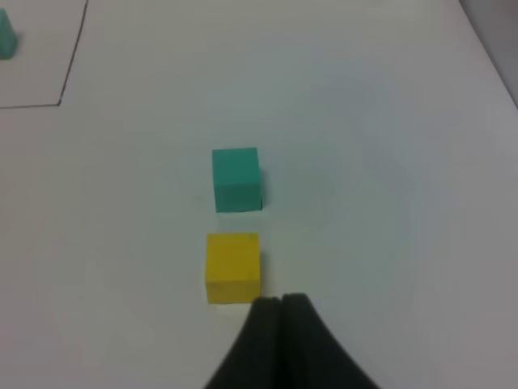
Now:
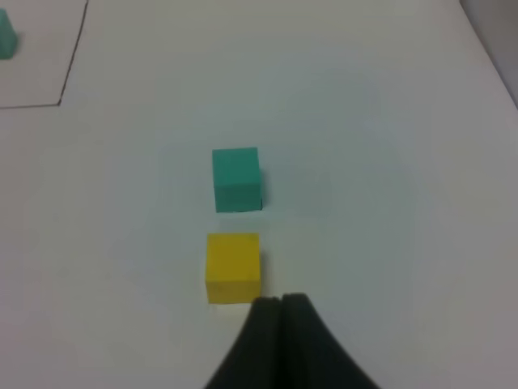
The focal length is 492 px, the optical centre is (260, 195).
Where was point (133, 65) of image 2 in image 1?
[132, 65]
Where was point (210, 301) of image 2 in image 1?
[209, 302]
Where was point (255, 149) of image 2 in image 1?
[255, 149]
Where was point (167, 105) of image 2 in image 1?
[166, 105]
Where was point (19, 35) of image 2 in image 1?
[19, 35]
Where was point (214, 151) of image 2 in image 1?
[213, 152]
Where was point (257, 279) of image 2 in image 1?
[257, 279]
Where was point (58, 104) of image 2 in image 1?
[58, 105]
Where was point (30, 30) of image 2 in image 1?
[30, 30]
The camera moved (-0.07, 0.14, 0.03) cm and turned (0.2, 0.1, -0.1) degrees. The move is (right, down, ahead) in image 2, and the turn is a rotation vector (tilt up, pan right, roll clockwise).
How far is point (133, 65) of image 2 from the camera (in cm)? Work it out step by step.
Match in image 1: (132, 65)
Lens distortion: small
Corrected for the turn = (132, 65) rotated by (-0.2, -0.1, 0.1) degrees = (131, 67)
Shift in x = 131 - 133 = -2 px, too small to triangulate
Depth by eye ~ 56.6 cm
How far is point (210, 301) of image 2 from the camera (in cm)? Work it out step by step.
Match in image 1: (209, 302)
Lens distortion: small
Corrected for the turn = (209, 302) rotated by (-0.2, -0.1, 0.1) degrees = (208, 304)
Shift in y = 304 - 301 = 3 px, too small to triangulate
Depth by eye ~ 38.3 cm
